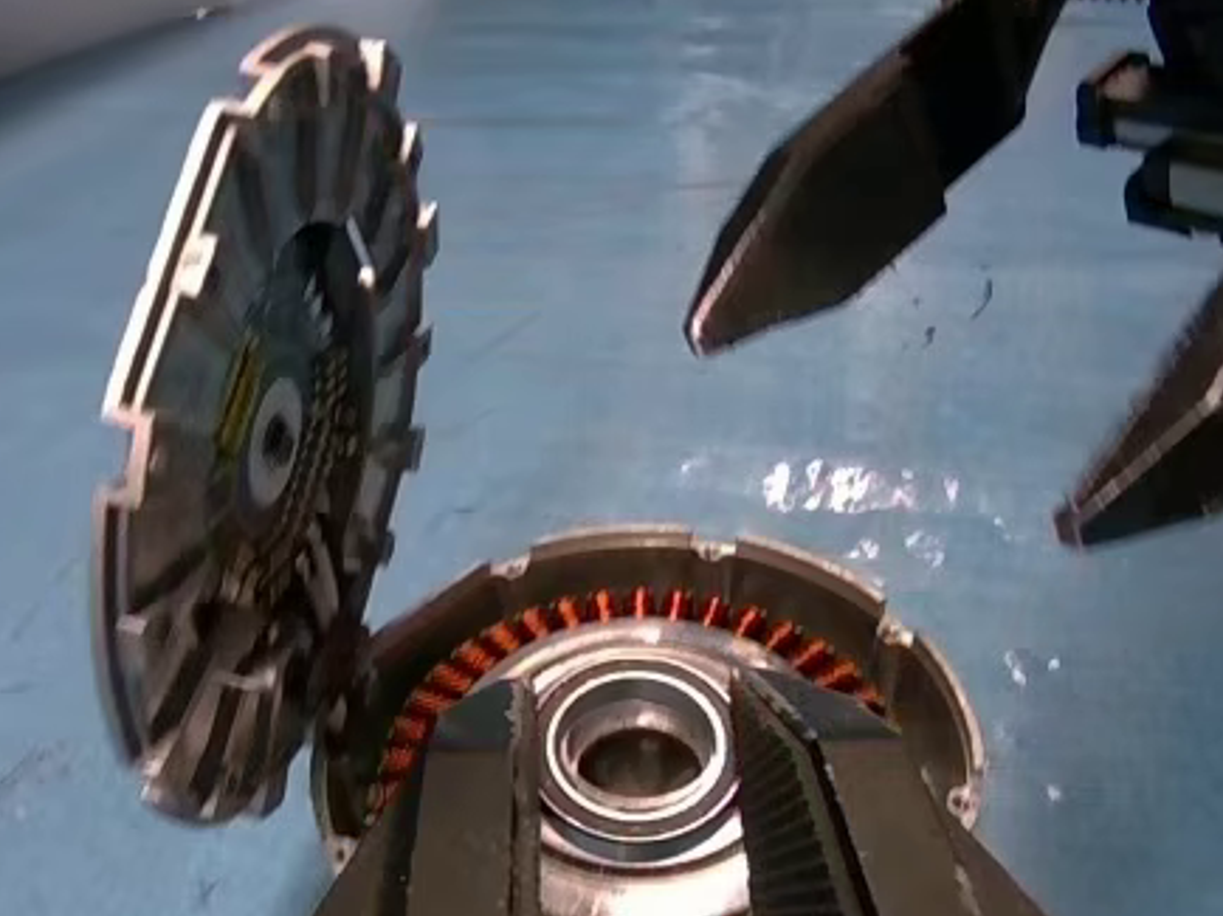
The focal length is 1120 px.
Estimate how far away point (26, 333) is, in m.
0.364
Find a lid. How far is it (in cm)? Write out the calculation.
Location: (274, 348)
Endpoints: (154, 801), (370, 44)
Span in the image = √((370 - 154)² + (801 - 44)²) = 787 px
Physical span ≈ 8.5 cm
Depth = focal length × physical span / span in the image = 1120 × 8.5 / 787 = 12.1 cm
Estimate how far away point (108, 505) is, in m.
0.095
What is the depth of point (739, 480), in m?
0.266
